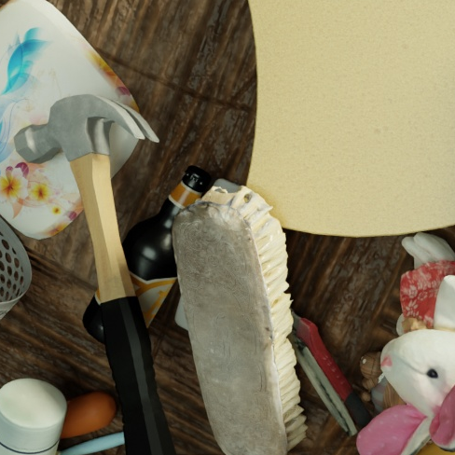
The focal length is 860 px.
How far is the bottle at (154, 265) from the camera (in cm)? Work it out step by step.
Edges: (199, 167), (102, 343)
True size across the view: about 18.4 cm
Size in pixels = sqrt((199 - 102)^2 + (343 - 167)^2) = 201 px
Depth = focal length * true size / size in pixels = 860 * 18.4 / 201 = 78.7 cm
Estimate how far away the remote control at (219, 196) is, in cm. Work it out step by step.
Edges: (230, 180), (175, 323)
True size across the view: about 14.1 cm
Size in pixels = sqrt((230 - 175)^2 + (323 - 180)^2) = 153 px
Depth = focal length * true size / size in pixels = 860 * 14.1 / 153 = 79.3 cm
